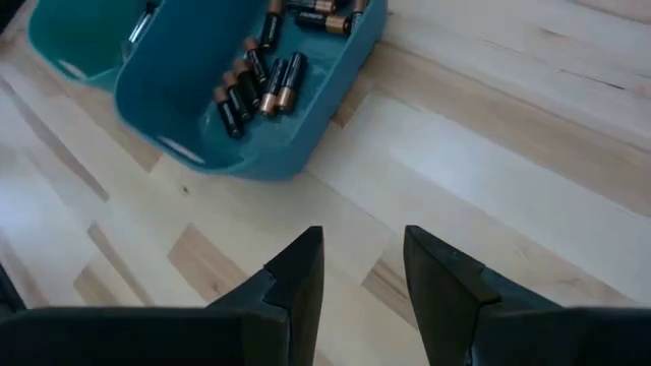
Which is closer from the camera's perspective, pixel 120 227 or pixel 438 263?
pixel 438 263

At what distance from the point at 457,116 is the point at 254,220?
0.172 meters

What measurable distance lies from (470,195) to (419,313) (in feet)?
0.483

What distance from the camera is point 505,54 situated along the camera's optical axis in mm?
232

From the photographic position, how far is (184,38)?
10.44 inches

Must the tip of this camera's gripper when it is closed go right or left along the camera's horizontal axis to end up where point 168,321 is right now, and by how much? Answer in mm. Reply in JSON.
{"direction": "left", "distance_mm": 28}

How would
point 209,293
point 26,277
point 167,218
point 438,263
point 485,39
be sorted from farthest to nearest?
point 26,277 > point 167,218 > point 209,293 > point 485,39 > point 438,263

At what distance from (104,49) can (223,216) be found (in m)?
0.252

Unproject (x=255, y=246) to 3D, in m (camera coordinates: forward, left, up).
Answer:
(0.261, 0.058, -0.047)

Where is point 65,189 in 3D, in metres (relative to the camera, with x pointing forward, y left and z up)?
(0.355, 0.286, -0.003)

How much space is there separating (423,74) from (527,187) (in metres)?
0.109

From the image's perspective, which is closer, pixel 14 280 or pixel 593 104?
pixel 593 104

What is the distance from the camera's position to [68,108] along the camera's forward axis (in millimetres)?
389

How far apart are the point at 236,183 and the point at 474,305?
0.246 meters

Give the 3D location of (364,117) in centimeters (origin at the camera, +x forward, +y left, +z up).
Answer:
(25.7, -2.7, 5.4)

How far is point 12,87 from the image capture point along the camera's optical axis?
440 mm

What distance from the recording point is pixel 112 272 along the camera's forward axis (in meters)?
0.304

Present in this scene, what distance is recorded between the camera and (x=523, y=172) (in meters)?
0.210

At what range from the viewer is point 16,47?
0.462 metres

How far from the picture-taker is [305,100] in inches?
10.81

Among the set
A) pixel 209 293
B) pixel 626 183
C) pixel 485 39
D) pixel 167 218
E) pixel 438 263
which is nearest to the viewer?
pixel 438 263

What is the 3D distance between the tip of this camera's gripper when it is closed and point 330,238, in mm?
135

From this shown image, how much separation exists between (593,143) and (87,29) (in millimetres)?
463

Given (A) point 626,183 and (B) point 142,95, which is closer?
(A) point 626,183

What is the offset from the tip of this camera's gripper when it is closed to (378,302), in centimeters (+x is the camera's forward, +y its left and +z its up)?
(11.1, -2.2, -5.8)

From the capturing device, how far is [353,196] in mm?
244

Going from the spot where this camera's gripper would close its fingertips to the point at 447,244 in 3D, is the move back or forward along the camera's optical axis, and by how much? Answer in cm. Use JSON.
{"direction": "back", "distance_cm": 2.0}
